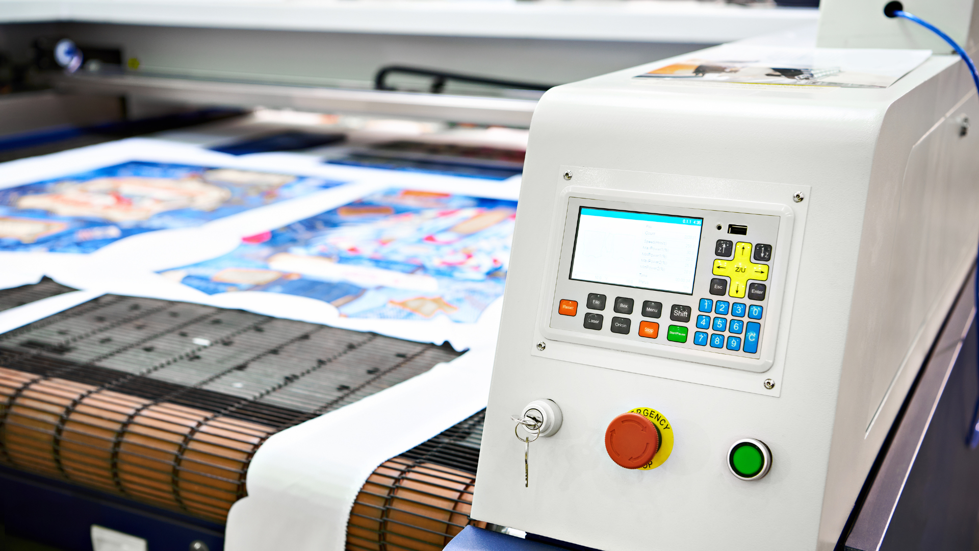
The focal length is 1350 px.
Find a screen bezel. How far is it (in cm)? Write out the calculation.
Location: (635, 286)
Opposite edges: (573, 242), (699, 258)
Apparent size = √((699 - 573)² + (258 - 242)²) = 127 px
Actual size ≈ 9.8 cm
Depth = focal length × actual size / apparent size = 1350 × 9.8 / 127 = 104.2 cm
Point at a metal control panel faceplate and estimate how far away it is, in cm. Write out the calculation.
Location: (678, 310)
Opposite edges: (555, 278), (780, 290)
Apparent size = √((780 - 555)² + (290 - 278)²) = 225 px
Actual size ≈ 16.8 cm
Depth = focal length × actual size / apparent size = 1350 × 16.8 / 225 = 100.8 cm
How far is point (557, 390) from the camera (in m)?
1.043
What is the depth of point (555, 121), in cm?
105.1
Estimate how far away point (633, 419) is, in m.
1.008
